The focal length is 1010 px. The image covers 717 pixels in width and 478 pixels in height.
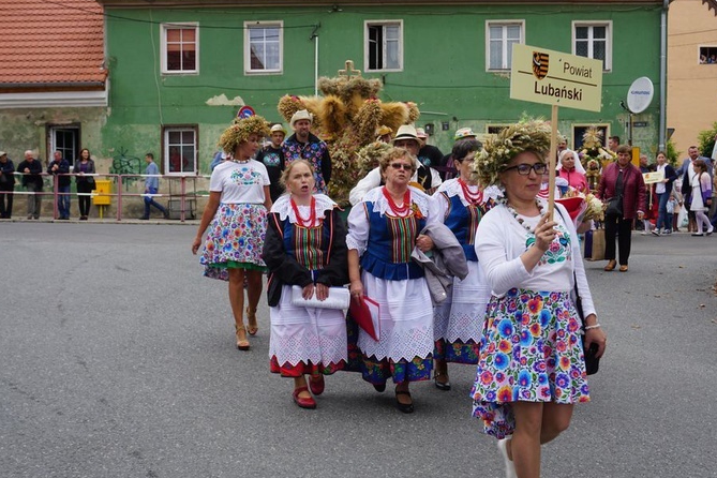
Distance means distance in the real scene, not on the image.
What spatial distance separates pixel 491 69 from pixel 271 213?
82.3 ft

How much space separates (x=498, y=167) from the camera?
4.63m

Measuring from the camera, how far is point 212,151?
30.9 meters

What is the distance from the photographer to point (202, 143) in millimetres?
31079

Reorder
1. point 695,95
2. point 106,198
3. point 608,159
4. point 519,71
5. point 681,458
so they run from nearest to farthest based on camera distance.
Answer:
point 519,71 < point 681,458 < point 608,159 < point 106,198 < point 695,95

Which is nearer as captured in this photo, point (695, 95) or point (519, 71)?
point (519, 71)

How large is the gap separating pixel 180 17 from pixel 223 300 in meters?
21.4

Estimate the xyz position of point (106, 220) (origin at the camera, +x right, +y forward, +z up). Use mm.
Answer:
(-6681, 26813, 497)

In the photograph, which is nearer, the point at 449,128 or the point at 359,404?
the point at 359,404

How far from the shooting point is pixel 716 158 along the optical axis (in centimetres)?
2584

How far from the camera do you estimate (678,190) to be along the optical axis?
80.7 ft

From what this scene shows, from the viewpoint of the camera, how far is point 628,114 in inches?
1216

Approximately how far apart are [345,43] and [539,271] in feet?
88.5

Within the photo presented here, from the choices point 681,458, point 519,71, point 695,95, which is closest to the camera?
point 519,71

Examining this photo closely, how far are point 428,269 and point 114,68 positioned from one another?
86.0ft

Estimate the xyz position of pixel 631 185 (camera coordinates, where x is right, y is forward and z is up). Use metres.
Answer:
(4.05, 14.95, 0.79)

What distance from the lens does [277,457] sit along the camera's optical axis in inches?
218

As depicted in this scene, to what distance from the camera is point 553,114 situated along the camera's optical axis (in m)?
4.34

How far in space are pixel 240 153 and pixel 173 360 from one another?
1995mm

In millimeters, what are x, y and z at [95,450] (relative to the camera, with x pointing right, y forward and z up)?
(-1439, 5544, -1160)

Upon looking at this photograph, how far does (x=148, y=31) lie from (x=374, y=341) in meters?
26.2

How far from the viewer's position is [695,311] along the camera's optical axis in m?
11.1

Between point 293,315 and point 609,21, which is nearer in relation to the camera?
point 293,315
